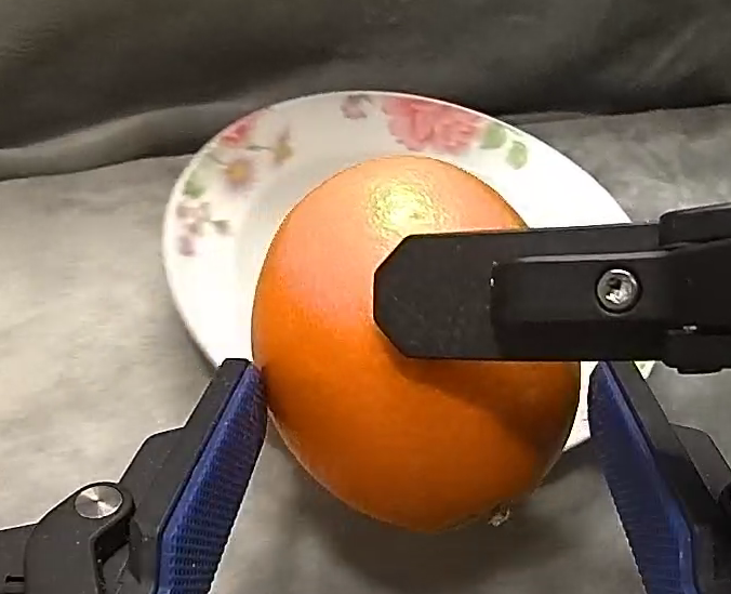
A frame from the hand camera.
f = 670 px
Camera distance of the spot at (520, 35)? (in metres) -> 0.313 m, roughly.
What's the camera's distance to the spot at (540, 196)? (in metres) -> 0.272 m or so.
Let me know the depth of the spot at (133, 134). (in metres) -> The spot at (133, 134) sits about 0.275 m away.
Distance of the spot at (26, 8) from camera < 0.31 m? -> Yes.
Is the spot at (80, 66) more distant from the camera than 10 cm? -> Yes.
